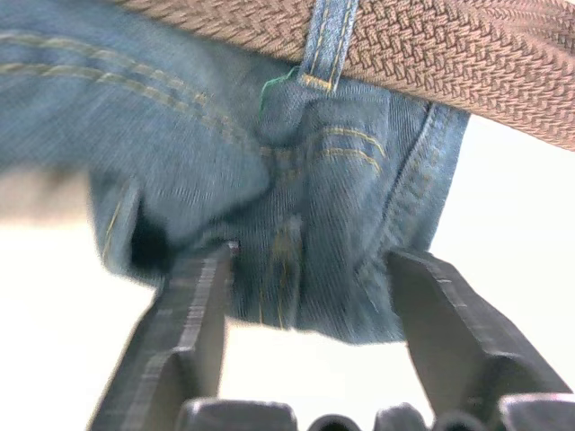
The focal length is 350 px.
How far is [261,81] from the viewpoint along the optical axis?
0.11 m

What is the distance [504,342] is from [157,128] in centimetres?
9.1

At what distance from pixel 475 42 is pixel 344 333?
0.11 m

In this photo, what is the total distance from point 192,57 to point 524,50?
12.5cm

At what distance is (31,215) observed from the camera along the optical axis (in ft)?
0.30

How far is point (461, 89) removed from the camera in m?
0.13

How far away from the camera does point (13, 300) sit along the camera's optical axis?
3.58 inches

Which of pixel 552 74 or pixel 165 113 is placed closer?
pixel 165 113

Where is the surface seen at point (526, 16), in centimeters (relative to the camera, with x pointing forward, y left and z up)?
(14.9, -10.2, 8.5)

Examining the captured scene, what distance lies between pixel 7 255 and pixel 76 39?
0.192ft

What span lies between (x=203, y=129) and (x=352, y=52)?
56mm

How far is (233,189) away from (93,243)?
41 mm

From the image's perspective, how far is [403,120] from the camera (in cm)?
13.0

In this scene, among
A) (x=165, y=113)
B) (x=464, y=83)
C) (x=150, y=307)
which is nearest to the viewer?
(x=150, y=307)

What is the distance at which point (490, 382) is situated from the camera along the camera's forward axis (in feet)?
0.21

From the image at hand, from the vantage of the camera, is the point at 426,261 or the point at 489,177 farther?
the point at 489,177

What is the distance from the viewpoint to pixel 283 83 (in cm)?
11.5

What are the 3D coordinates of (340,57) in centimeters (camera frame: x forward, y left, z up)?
(11.3, -1.7, 5.1)

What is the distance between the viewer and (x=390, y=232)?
121mm

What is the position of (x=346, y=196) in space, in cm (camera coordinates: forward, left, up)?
(10.9, -1.8, 0.6)

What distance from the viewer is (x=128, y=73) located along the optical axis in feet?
0.29

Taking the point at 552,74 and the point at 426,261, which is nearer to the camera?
the point at 426,261

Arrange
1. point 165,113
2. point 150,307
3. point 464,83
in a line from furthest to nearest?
point 464,83
point 165,113
point 150,307
